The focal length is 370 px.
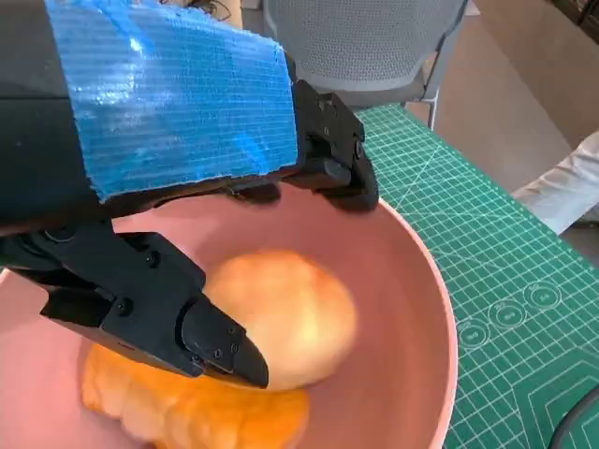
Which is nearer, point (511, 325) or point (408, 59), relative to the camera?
point (511, 325)

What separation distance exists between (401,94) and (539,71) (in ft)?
4.960

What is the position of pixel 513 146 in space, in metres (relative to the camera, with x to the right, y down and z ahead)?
(0.900, -0.337, 1.524)

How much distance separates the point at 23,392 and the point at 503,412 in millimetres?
251

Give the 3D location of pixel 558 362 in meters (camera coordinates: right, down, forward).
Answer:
(0.171, 0.089, 0.239)

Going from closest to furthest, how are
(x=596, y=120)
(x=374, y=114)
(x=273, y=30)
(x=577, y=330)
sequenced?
(x=577, y=330) < (x=374, y=114) < (x=273, y=30) < (x=596, y=120)

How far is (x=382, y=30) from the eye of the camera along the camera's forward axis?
0.813 m

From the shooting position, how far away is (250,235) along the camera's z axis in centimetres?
23.9

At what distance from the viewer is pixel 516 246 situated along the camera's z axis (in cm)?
30.4

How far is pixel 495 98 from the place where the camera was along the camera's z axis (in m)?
1.767

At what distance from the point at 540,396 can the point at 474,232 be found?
0.440 feet

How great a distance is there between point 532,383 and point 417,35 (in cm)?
81.1

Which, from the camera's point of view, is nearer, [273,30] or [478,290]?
[478,290]

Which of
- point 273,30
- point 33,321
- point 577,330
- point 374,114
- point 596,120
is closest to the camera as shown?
point 33,321

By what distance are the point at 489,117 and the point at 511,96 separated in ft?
0.826

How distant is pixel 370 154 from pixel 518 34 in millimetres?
2555

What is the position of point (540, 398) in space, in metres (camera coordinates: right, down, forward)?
(0.150, 0.106, 0.224)

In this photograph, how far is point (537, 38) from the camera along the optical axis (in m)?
2.230

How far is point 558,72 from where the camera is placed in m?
1.952

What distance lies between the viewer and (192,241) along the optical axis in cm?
23.3

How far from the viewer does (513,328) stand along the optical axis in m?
0.255

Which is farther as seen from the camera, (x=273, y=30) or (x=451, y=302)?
(x=273, y=30)

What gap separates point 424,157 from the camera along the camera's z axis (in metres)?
0.383
